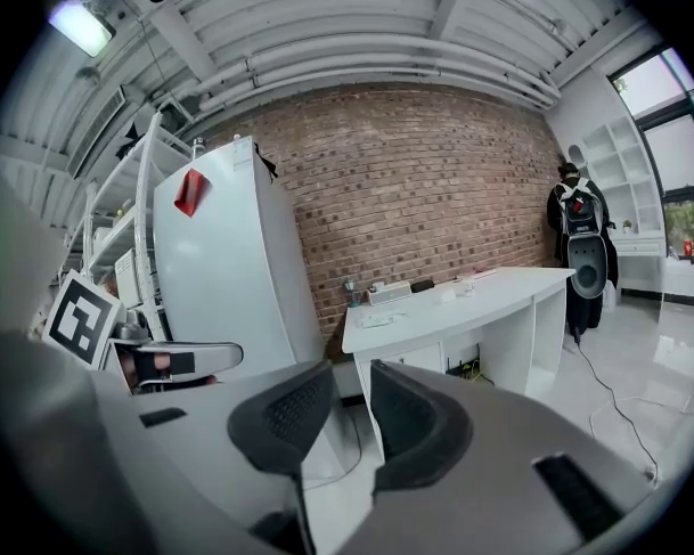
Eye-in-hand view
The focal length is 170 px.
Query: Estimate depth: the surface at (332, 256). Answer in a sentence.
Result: Its depth is about 108.2 cm.
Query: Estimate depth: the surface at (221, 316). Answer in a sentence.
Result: Its depth is about 48.7 cm.
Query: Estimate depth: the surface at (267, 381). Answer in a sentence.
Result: Its depth is about 7.3 cm.
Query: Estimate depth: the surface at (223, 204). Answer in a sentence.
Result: Its depth is about 46.6 cm.
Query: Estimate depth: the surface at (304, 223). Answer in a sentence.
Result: Its depth is about 107.2 cm.
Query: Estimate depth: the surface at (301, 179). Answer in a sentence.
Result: Its depth is about 105.5 cm.
